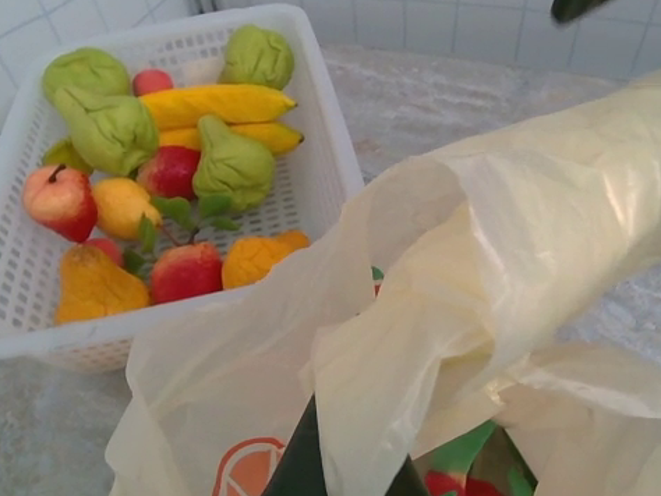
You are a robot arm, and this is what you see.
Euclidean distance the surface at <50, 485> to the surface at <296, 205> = 27.3 centimeters
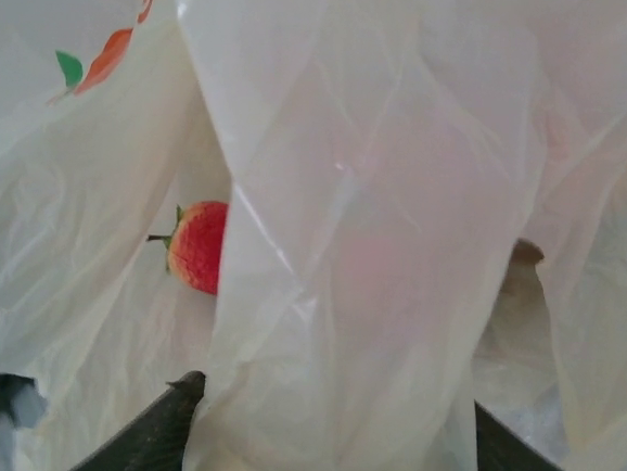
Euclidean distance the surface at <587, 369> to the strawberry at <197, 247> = 19.6 centimeters
